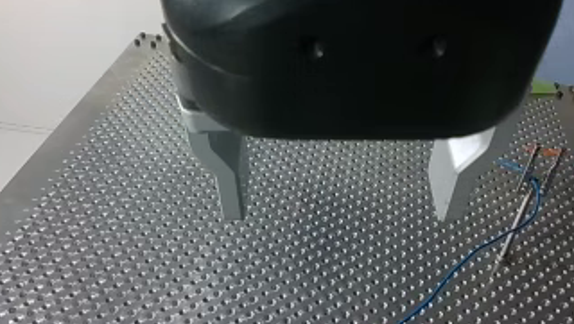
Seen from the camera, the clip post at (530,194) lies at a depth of 70 cm.
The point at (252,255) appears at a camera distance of 64 cm.
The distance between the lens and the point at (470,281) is 62 cm.
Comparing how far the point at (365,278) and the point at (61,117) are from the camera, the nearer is the point at (365,278).
